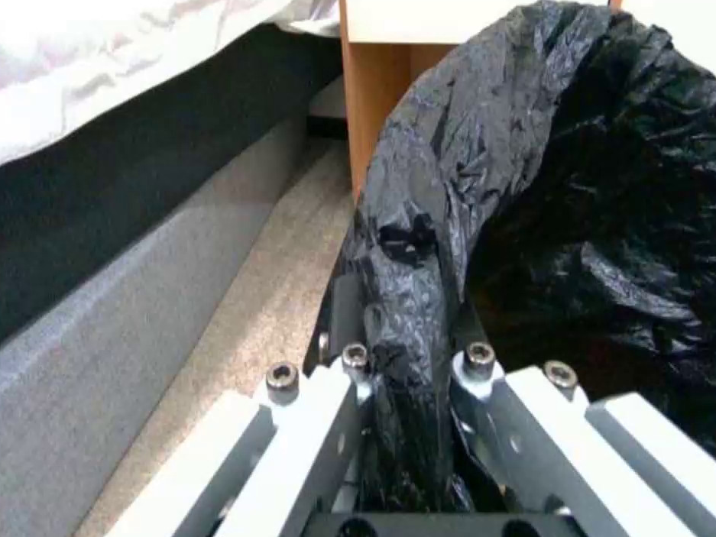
Query: Less than 20 cm from the camera: is that where the spot at pixel (x=89, y=66) is? Write 1 for yes and 0 for no.
Result: 0
Query: What's the camera depth reading for the spot at pixel (x=160, y=72)?
Result: 39.7 cm
Query: Measure the spot at pixel (x=124, y=300) to the spot at pixel (x=184, y=134), straight line.
Result: 17.0 cm
Query: Estimate depth: the spot at pixel (x=124, y=300).
Result: 43.3 cm
